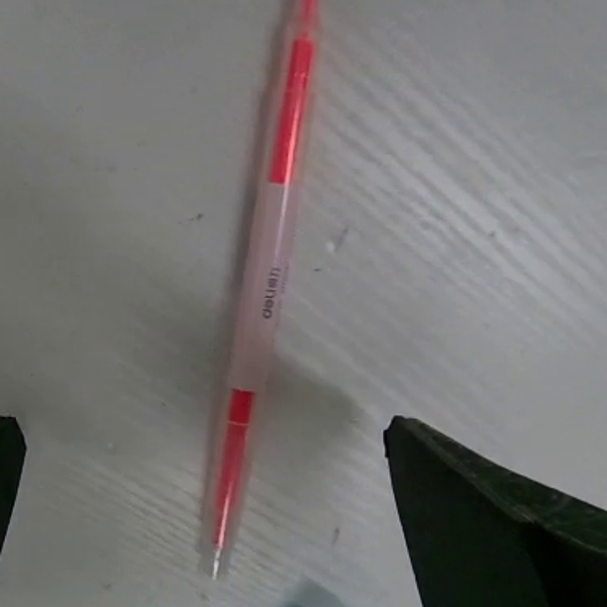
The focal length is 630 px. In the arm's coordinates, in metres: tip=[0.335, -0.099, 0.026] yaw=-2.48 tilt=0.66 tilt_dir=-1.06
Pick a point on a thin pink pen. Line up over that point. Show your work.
Thin pink pen: pixel (264, 276)
Spot straight below the gripper: (200, 416)
Offset right in the image ≈ 0.015 m
Offset up in the image ≈ 0.036 m
Image right, in the arm's axes = (cos(yaw), sin(yaw)) = (cos(-2.48), sin(-2.48)) = (-0.789, -0.614)
Image up, in the arm's axes = (-sin(yaw), cos(yaw)) = (0.614, -0.789)
Move = offset right × image right + offset up × image up = 0.015 × (-0.789, -0.614) + 0.036 × (0.614, -0.789) = (0.010, -0.038) m
Target = tip + move = (0.335, -0.099) + (0.010, -0.038) = (0.345, -0.137) m
Distance to move = √(0.010² + (-0.038)²) = 0.039 m
Lined up already (within 0.02 m)? 0.039 ≥ 0.02, so no
